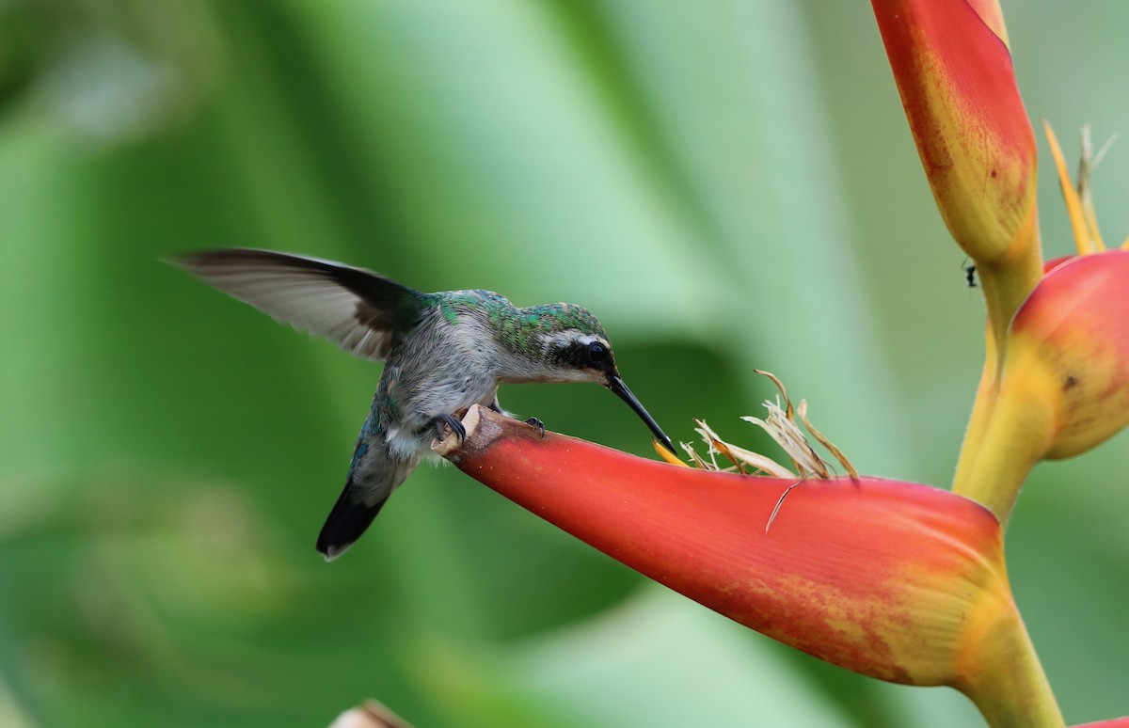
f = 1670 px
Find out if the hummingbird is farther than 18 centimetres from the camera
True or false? true
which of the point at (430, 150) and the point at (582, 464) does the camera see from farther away the point at (430, 150)
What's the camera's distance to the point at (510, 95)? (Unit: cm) about 40.8 centimetres
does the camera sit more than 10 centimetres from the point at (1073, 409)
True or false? true
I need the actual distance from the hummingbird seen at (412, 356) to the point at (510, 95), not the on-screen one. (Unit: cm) about 12.3 centimetres
